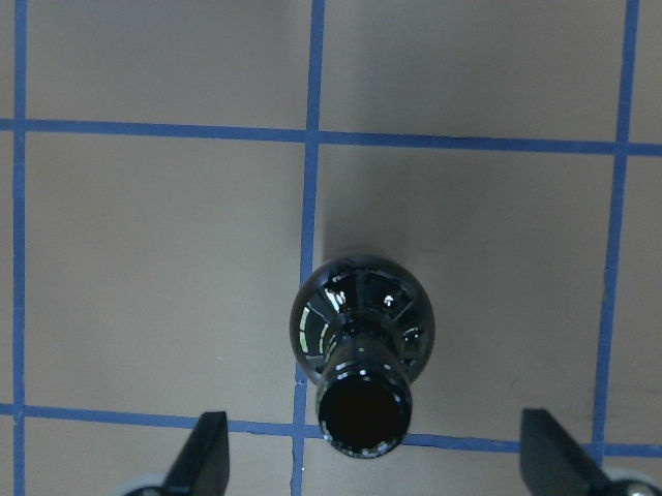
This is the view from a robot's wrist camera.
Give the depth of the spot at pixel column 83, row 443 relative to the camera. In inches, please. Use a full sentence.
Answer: From where the picture was taken, the spot at pixel column 83, row 443 is about 15.8 inches away.
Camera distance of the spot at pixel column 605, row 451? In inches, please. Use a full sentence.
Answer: Along the camera's viewing axis, the spot at pixel column 605, row 451 is 15.1 inches out.
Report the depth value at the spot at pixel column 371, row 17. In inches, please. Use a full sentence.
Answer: The spot at pixel column 371, row 17 sits 14.6 inches from the camera.
